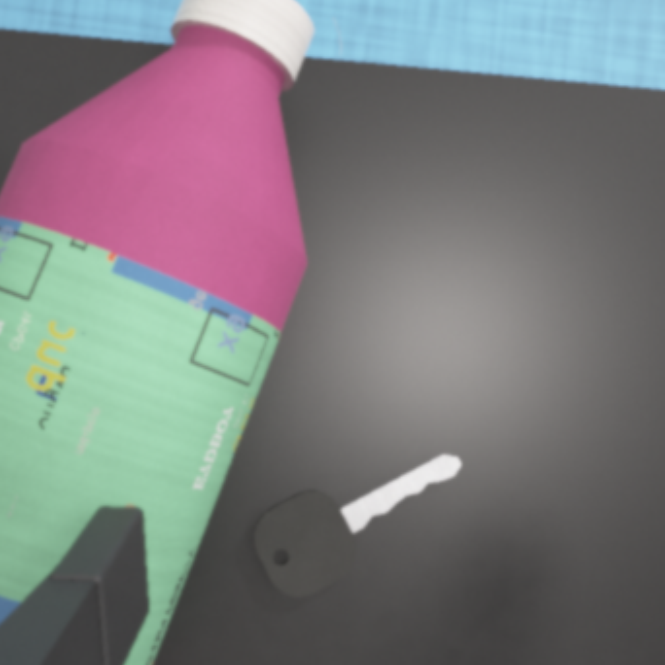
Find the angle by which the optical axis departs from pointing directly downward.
7°
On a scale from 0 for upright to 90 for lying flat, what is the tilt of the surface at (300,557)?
90°
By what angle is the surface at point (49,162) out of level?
35°
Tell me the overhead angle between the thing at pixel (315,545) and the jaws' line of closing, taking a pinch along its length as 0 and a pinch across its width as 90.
28°
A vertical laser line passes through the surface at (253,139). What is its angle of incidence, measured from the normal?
48°
